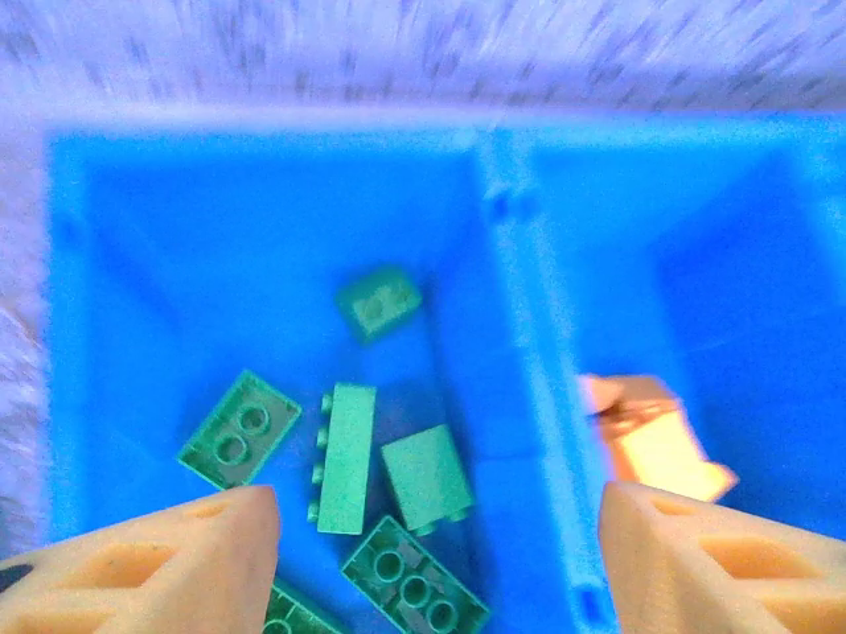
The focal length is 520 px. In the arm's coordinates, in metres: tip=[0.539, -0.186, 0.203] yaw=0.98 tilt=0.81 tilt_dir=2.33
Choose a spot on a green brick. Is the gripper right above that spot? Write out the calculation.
Green brick: pixel (254, 416)
Spot straight below the gripper: (365, 505)
Offset right in the picture ≈ -0.051 m
Offset up in the picture ≈ 0.038 m
Picture right, in the arm's axes = (cos(yaw), sin(yaw)) = (cos(0.98), sin(0.98)) = (0.557, 0.830)
Picture up, in the arm's axes = (-sin(yaw), cos(yaw)) = (-0.830, 0.557)
Move = offset right * picture right + offset up * picture up = -0.051 * (0.557, 0.830) + 0.038 * (-0.830, 0.557) = (-0.060, -0.021) m
Target = tip + move = (0.539, -0.186) + (-0.060, -0.021) = (0.479, -0.207) m
Distance to move = sqrt((-0.060)^2 + (-0.021)^2) = 0.064 m
Lined up (within 0.02 m)? 0.064 >= 0.02, so no
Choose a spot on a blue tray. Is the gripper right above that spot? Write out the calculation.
Blue tray: pixel (670, 251)
Spot straight below the gripper: (365, 505)
Offset right in the picture ≈ 0.178 m
Offset up in the picture ≈ 0.144 m
Picture right, in the arm's axes = (cos(yaw), sin(yaw)) = (cos(0.98), sin(0.98)) = (0.557, 0.830)
Picture up, in the arm's axes = (-sin(yaw), cos(yaw)) = (-0.830, 0.557)
Move = offset right * picture right + offset up * picture up = 0.178 * (0.557, 0.830) + 0.144 * (-0.830, 0.557) = (-0.020, 0.228) m
Target = tip + move = (0.539, -0.186) + (-0.020, 0.228) = (0.519, 0.042) m
Distance to move = sqrt((-0.020)^2 + 0.228^2) = 0.229 m
Lined up (within 0.02 m)? 0.229 >= 0.02, so no
